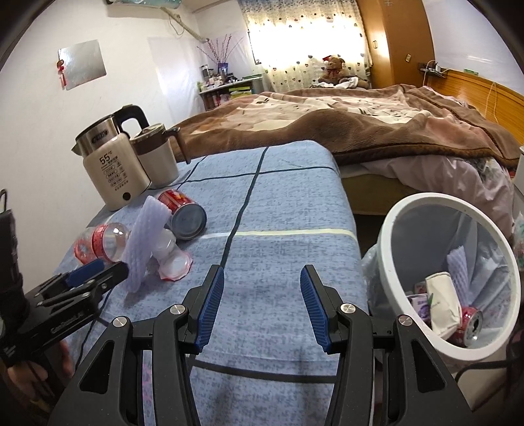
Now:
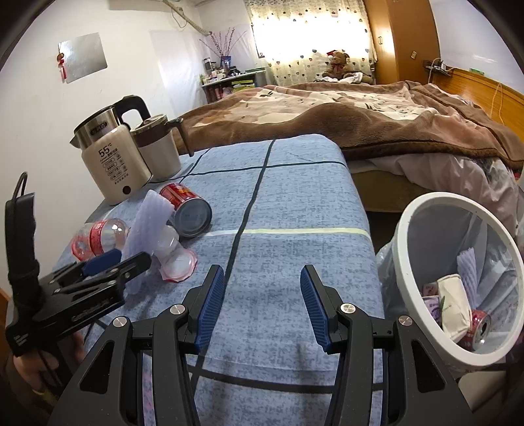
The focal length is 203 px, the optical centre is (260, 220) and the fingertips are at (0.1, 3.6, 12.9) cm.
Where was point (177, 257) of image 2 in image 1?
[175, 258]
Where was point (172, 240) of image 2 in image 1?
[169, 242]
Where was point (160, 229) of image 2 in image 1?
[158, 232]
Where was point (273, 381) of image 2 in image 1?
[260, 371]
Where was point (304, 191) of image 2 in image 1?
[293, 195]
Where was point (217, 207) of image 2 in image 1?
[212, 212]
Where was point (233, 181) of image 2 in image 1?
[227, 187]
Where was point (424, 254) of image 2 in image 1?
[411, 252]
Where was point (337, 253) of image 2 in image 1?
[322, 252]
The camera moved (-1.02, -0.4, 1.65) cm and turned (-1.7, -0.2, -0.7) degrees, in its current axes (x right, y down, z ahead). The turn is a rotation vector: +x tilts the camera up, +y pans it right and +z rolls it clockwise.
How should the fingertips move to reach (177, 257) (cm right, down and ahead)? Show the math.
In image 1: (175, 258)
Lens distortion: small
With the camera's turn undone = (175, 258) rotated by (1.7, 0.2, 0.7) degrees = (176, 251)
Shift in y = 251 - 257 = -6 px, too small to triangulate
Estimated depth ~ 21.8 cm
Right of the camera ~ -9.6 cm
Down from the camera ~ 4.3 cm
From the fingertips = (right, down, depth) - fingertips = (-9.6, 4.3, 21.8) - (0.1, 3.6, 12.9) = (-9.7, 0.7, 8.9) cm
Would closing now pinch that exact spot? no
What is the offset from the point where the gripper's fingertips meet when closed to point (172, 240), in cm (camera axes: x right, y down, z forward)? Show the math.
In image 1: (169, 242)
Lens distortion: small
With the camera's turn undone = (169, 242) rotated by (1.7, 0.2, 0.7) degrees = (170, 235)
Shift in y = 235 - 240 = -5 px, too small to triangulate
Estimated depth ~ 21.4 cm
Right of the camera ~ -10.1 cm
Down from the camera ~ 2.2 cm
From the fingertips = (right, down, depth) - fingertips = (-10.1, 2.2, 21.4) - (0.1, 3.6, 12.9) = (-10.2, -1.4, 8.5) cm
Would closing now pinch that exact spot? no
